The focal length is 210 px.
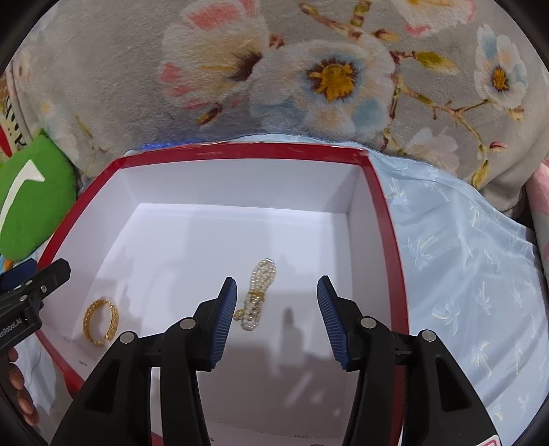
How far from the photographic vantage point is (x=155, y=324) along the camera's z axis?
0.572 ft

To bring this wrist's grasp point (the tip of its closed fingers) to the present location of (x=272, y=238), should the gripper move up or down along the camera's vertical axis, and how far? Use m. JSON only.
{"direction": "up", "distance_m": 0.028}

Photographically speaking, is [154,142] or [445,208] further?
[154,142]

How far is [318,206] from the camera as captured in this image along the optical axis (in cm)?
24.1

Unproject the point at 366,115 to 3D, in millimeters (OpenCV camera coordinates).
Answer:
(139, -176, 270)

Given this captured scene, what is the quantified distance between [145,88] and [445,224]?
492mm

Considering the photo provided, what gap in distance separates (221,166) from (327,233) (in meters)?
0.139

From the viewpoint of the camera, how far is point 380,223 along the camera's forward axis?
0.145 m

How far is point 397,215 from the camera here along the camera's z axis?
235mm

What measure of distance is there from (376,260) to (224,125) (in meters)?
0.299

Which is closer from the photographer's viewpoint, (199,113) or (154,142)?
(199,113)

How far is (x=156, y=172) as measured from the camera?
23.9cm

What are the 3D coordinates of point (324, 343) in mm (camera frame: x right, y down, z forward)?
(42, 98, 162)

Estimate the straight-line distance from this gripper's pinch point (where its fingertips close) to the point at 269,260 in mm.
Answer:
91

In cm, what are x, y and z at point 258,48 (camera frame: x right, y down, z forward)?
(-2.2, -23.5, 20.0)

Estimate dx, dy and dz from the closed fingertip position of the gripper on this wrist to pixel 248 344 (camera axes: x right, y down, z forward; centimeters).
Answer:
(-2.4, 6.2, 3.5)

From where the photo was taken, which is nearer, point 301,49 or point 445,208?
point 301,49

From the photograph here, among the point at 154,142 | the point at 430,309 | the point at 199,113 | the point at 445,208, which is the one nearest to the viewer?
the point at 430,309

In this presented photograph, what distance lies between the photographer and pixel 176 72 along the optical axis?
0.222 metres

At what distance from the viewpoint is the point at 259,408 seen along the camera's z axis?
0.126 m

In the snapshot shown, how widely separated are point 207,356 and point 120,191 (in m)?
0.290

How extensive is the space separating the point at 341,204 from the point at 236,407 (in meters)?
0.229

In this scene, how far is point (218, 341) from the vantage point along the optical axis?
7.5cm

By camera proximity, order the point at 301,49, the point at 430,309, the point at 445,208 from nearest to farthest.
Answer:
1. the point at 430,309
2. the point at 301,49
3. the point at 445,208

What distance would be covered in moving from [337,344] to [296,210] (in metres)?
0.188

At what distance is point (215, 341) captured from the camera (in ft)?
0.236

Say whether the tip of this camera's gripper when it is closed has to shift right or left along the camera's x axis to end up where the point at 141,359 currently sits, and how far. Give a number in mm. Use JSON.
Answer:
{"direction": "left", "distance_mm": 52}
